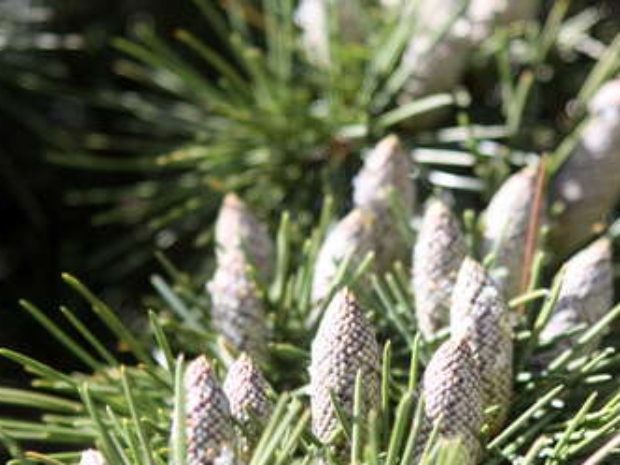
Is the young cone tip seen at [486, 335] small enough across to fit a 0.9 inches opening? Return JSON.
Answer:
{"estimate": true}
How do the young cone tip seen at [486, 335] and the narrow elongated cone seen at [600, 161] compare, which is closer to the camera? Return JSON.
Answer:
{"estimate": "young cone tip"}
